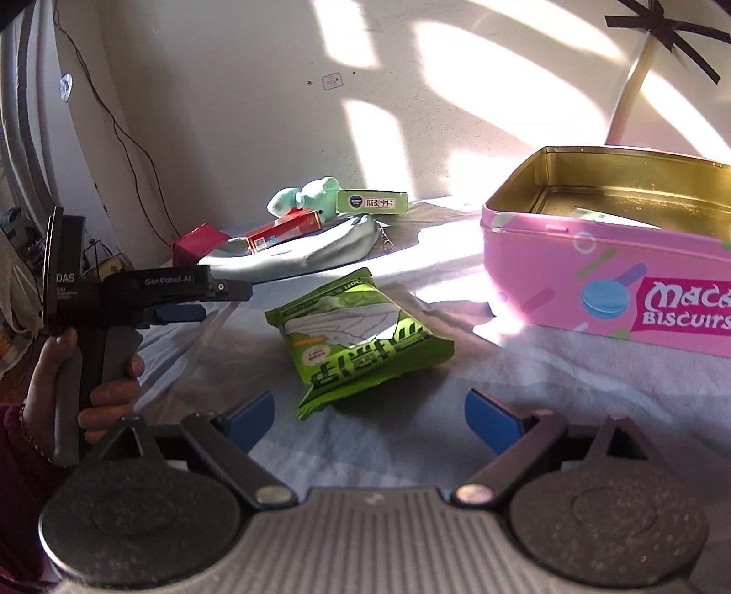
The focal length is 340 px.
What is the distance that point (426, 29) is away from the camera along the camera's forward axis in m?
0.34

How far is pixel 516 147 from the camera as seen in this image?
408 mm

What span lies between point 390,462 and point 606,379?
0.12 metres

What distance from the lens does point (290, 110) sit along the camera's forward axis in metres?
0.48

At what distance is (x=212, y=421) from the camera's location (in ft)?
0.28

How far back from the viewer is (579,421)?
0.14 metres

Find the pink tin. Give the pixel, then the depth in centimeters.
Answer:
[548,255], 16.7 centimeters

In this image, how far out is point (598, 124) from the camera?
33.6 cm

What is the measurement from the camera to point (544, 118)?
1.200ft

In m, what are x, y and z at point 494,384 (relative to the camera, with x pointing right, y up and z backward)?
(0.065, -0.037, -0.173)

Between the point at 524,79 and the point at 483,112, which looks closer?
the point at 524,79

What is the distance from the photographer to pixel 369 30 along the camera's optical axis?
14.33 inches

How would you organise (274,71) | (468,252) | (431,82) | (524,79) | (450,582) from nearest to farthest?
(450,582) < (468,252) < (524,79) < (431,82) < (274,71)

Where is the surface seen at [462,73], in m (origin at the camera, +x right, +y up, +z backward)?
(0.121, 0.330, -0.369)

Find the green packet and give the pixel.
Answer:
(354, 336)

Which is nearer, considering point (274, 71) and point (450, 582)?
point (450, 582)

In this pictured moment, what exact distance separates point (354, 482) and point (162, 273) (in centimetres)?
18.1

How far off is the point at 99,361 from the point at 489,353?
0.872 feet

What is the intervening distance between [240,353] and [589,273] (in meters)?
0.26
